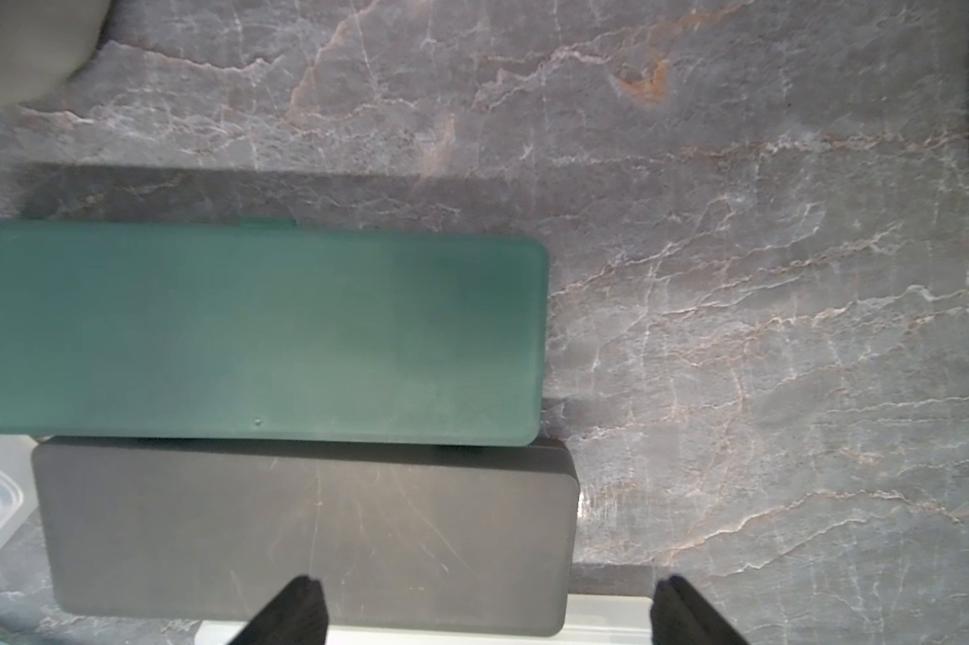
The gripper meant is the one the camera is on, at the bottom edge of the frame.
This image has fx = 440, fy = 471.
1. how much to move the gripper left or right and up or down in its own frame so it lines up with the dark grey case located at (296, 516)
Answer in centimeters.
Left 6.7 centimeters; down 2.8 centimeters
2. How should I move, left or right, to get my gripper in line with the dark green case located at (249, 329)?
Left
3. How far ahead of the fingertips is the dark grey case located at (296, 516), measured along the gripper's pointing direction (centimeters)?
Around 5.3 centimeters
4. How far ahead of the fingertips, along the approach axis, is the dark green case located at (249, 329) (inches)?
Around 2.6 inches
